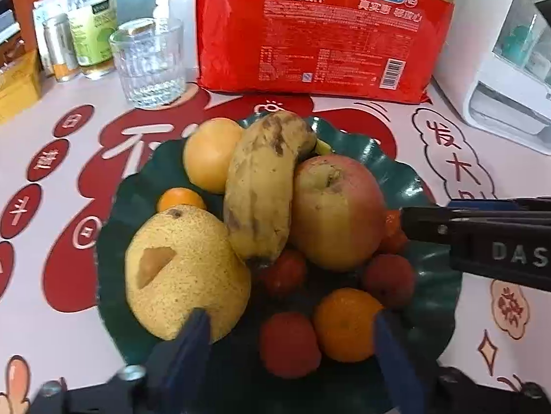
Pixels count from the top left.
Operator: After turning the printed photo 180 degrees, which side of the speckled pear is the small orange near <346, 321> on, right or left?
Robot: left
Operator: Someone ordered these by distance from the lens, farthest first: the speckled pear, then the bottle near <94, 22>. Is that wrong or correct?
Robot: wrong
Operator: If the camera's view of one object were obstructed by the other after lining them up, which would be getting obstructed, the speckled pear or the yellow-orange round fruit near <211, 155>?
Robot: the yellow-orange round fruit
Operator: Want the speckled pear closer to the image centre? Push it from which side, left or right?
Robot: left
Operator: Suppose this picture is shown in a mirrored, selfie-style preview. Does the bottle near <94, 22> appear on the right or left side of the small orange near <346, 321>?
Robot: right
Operator: If the picture were flipped upside down, would the speckled pear be below the bottle near <94, 22>?
Robot: no
